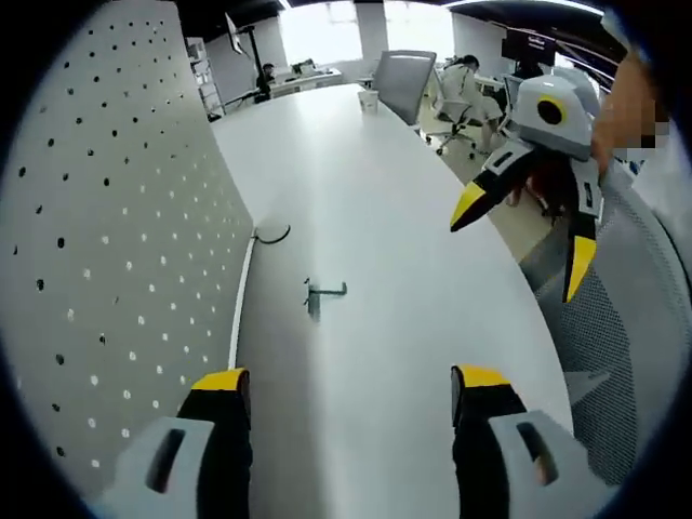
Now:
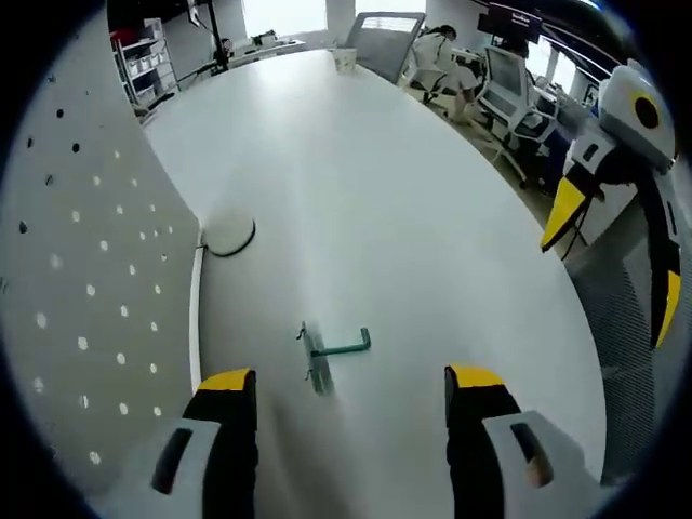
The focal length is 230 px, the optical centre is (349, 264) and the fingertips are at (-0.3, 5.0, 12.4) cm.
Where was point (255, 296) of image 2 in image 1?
[285, 266]
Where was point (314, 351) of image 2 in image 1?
[312, 290]
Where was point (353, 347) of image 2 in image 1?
[335, 291]
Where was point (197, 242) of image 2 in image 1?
[251, 234]
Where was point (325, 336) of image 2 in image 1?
[321, 285]
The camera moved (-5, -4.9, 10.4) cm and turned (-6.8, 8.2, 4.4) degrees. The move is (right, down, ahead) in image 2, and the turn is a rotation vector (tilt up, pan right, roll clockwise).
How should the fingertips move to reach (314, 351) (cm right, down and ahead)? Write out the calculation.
Match in image 1: (312, 290)
Lens distortion: small
Without the rotation = (312, 290) rotated by (6.8, -8.2, -4.4) degrees = (279, 267)
Shift in y = 267 - 351 = -84 px
Pixels from centre = 267 - 264 = 3 px
Depth = (focal length * move down - pixels from centre * move ahead) / shift = (230 * (-4.9) - 3 * 10.4) / (-84) = (-1127 - 31.2) / (-84) = -1158.2 / (-84) = 13.8 cm
Right of the camera ~ -2.2 cm
Down from the camera ~ 5.6 cm
Offset = (right, down, depth) - fingertips = (-2.2, 5.6, 13.8) - (-0.3, 5.0, 12.4) = (-1.9, 0.6, 1.4) cm
Is that point where the fingertips would close? maybe
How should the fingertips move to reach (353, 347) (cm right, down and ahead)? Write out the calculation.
Match in image 1: (335, 291)
Lens distortion: small
Without the rotation = (335, 291) rotated by (6.8, -8.2, -4.4) degrees = (303, 266)
Shift in y = 266 - 347 = -81 px
Pixels from centre = 266 - 264 = 2 px
Depth = (focal length * move down - pixels from centre * move ahead) / shift = (230 * (-4.9) - 2 * 10.4) / (-81) = (-1127 - 20.8) / (-81) = -1147.8 / (-81) = 14.2 cm
Right of the camera ~ 0.2 cm
Down from the camera ~ 5.4 cm
Offset = (right, down, depth) - fingertips = (0.2, 5.4, 14.2) - (-0.3, 5.0, 12.4) = (0.5, 0.4, 1.8) cm
Is that point where the fingertips would close? no
